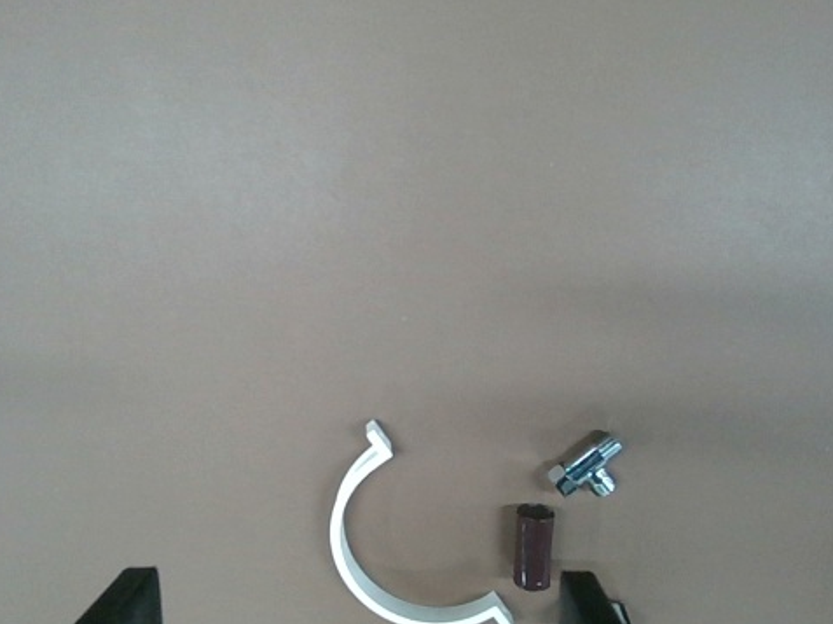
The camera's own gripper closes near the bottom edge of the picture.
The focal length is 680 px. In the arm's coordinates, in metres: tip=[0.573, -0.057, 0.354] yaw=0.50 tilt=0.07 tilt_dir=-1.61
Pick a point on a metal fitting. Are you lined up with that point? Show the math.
Metal fitting: at (584, 469)
Spot straight below the gripper: (406, 363)
Gap right in the picture ~ 0.134 m
Gap up in the picture ~ -0.081 m
Picture right, in the arm's axes = (cos(yaw), sin(yaw)) = (cos(0.50), sin(0.50)) = (0.878, 0.479)
Picture up, in the arm's axes = (-sin(yaw), cos(yaw)) = (-0.479, 0.878)
Move = gap right * picture right + gap up * picture up = 0.134 * (0.878, 0.479) + (-0.081) * (-0.479, 0.878) = (0.156, -0.007) m
Goal = tip + move = (0.573, -0.057) + (0.156, -0.007) = (0.729, -0.064) m
Length of the move = sqrt(0.156**2 + (-0.007)**2) = 0.156 m
Lined up (within 0.02 m)? 0.156 >= 0.02, so no
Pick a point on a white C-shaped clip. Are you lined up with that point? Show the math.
White C-shaped clip: at (428, 617)
Spot straight below the gripper: (406, 363)
Gap right in the picture ~ 0.014 m
Gap up in the picture ~ -0.208 m
Picture right, in the arm's axes = (cos(yaw), sin(yaw)) = (cos(0.50), sin(0.50)) = (0.878, 0.479)
Picture up, in the arm's axes = (-sin(yaw), cos(yaw)) = (-0.479, 0.878)
Move = gap right * picture right + gap up * picture up = 0.014 * (0.878, 0.479) + (-0.208) * (-0.479, 0.878) = (0.112, -0.176) m
Goal = tip + move = (0.573, -0.057) + (0.112, -0.176) = (0.685, -0.233) m
Length of the move = sqrt(0.112**2 + (-0.176)**2) = 0.209 m
Lined up (within 0.02 m)? 0.209 >= 0.02, so no
